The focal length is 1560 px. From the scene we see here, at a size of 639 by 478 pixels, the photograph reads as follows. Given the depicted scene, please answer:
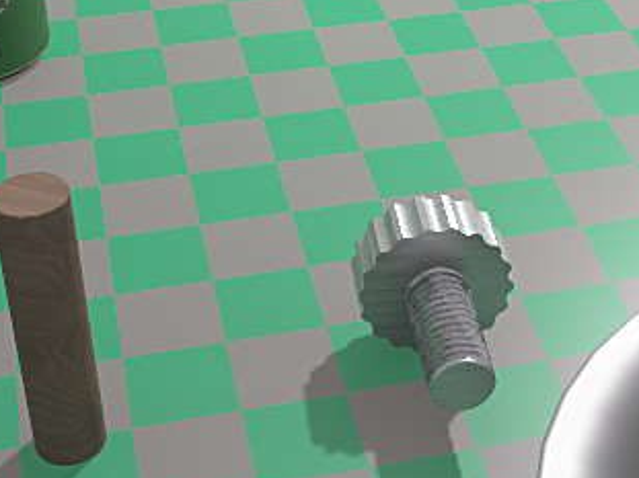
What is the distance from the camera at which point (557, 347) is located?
48.6 centimetres

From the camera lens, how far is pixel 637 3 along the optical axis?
66.5 cm

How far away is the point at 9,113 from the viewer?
1.993 feet

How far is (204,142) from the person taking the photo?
0.587 m
